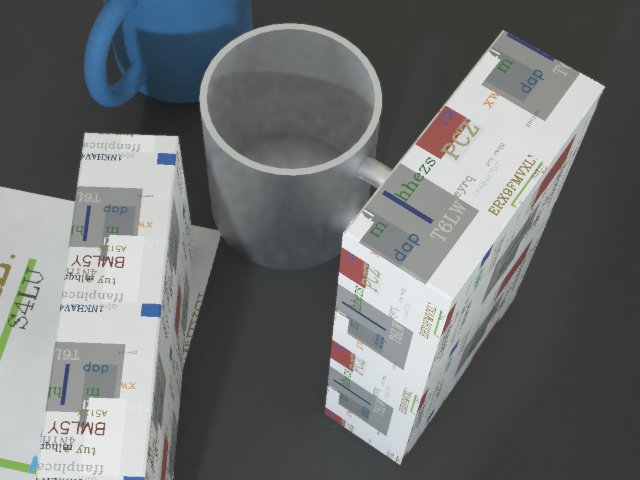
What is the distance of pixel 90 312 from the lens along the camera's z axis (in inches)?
16.93

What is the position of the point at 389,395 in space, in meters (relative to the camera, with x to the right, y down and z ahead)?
(0.027, 0.060, 0.445)

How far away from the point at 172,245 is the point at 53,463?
0.101 meters

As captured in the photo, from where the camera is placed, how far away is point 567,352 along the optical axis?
1.739 ft

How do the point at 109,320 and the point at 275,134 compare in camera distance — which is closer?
the point at 109,320

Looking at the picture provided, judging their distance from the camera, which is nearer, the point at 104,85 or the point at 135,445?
the point at 135,445

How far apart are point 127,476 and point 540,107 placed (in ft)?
0.618

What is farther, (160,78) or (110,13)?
(160,78)

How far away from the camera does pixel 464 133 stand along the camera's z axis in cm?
37.7

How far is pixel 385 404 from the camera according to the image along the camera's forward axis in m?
0.455

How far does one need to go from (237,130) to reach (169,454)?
0.161 m

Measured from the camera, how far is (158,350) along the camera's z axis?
0.428 m

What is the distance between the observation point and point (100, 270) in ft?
1.437

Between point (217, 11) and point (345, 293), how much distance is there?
19.3 cm

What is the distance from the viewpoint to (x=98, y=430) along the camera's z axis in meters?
0.409

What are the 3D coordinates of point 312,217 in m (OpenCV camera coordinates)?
(-0.003, -0.010, 0.502)

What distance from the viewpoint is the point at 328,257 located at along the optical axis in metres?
0.544
